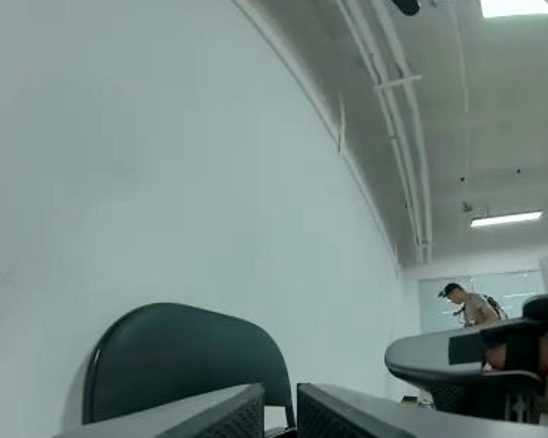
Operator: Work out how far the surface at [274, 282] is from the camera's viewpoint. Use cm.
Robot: Depth: 59.1 cm.
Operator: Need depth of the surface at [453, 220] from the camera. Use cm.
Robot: Close to 336.5 cm.
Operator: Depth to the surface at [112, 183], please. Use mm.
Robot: About 323 mm.
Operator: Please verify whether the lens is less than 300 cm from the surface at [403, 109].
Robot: yes
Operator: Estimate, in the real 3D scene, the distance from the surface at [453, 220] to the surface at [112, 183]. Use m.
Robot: ~4.537 m
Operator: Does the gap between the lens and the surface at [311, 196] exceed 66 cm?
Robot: yes
